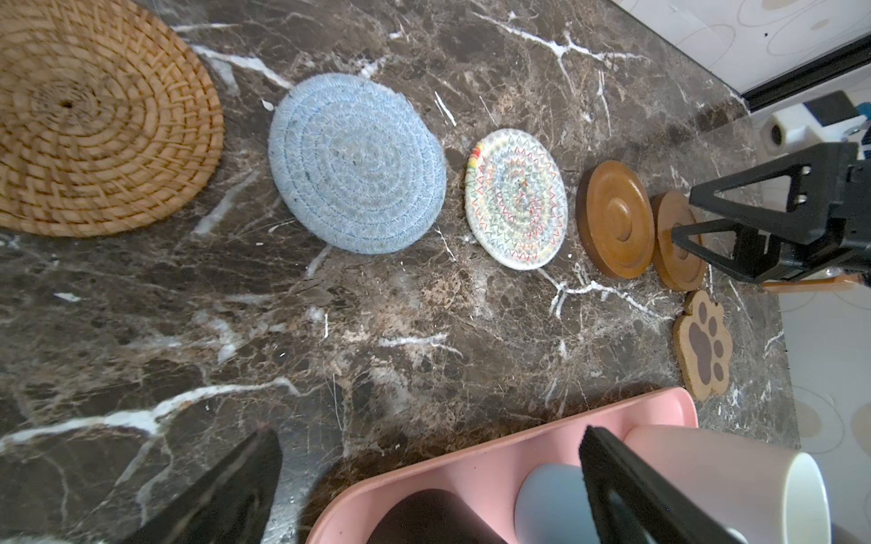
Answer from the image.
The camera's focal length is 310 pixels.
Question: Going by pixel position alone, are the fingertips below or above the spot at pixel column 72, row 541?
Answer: above

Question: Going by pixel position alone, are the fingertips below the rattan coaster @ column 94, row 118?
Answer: yes

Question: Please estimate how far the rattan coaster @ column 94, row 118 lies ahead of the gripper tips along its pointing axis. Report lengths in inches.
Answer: 3.4

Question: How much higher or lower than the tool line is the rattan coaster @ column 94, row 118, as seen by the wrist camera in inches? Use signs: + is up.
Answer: +3.3

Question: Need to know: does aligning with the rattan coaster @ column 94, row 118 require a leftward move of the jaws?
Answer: yes

